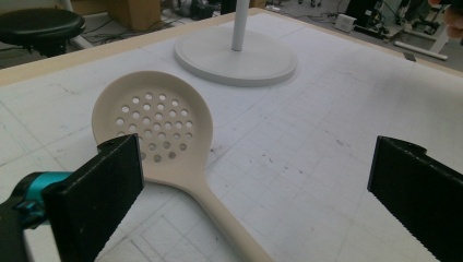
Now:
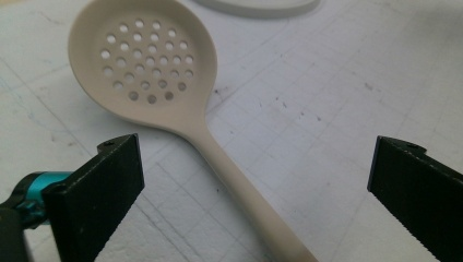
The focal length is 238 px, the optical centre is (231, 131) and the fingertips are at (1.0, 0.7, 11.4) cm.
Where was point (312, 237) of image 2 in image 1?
out of view
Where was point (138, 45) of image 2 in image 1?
[147, 113]
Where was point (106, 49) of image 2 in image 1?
[121, 118]
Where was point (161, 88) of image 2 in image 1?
[165, 149]
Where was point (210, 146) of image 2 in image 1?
[209, 199]
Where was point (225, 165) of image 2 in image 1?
[222, 215]
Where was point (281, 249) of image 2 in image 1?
out of view
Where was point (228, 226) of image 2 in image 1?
out of view
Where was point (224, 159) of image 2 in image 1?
[221, 210]
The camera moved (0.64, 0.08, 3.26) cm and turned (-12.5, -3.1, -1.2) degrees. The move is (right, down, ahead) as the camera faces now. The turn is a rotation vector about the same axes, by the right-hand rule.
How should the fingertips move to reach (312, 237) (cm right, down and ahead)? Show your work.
In image 1: out of view, so can't triangulate
Depth: about 14.2 cm
Right of the camera = (x - centre x) * depth / focal length = (312 - 231) * 14.2 / 238 = 4.8 cm
Down from the camera = (y - centre y) * depth / focal length = (237 - 131) * 14.2 / 238 = 6.3 cm
From the fingertips = (right, down, depth) - fingertips = (4.8, 6.3, 14.2) - (1.0, 0.7, 11.4) = (3.8, 5.6, 2.8) cm
Between the fingers? no
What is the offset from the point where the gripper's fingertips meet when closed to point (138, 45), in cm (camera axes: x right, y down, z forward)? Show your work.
In image 1: (147, 113)
Lens distortion: small
Without the rotation = (147, 113) rotated by (12.5, 3.1, 1.2) degrees = (159, 58)
Shift in x = 159 - 138 = 21 px
Pixels from centre = 159 - 231 = -72 px
Depth = (focal length * move right - pixels from centre * move ahead) / shift = (238 * 0.64 - (-72) * 3.26) / 21 = (152.32 - (-234.72)) / 21 = 387.04 / 21 = 18.4 cm
Right of the camera = (x - centre x) * depth / focal length = (138 - 231) * 18.4 / 238 = -7.2 cm
Down from the camera = (y - centre y) * depth / focal length = (45 - 131) * 18.4 / 238 = -6.6 cm
From the fingertips = (right, down, depth) - fingertips = (-7.2, -6.6, 18.4) - (1.0, 0.7, 11.4) = (-8.2, -7.3, 7.0) cm
Between the fingers? no
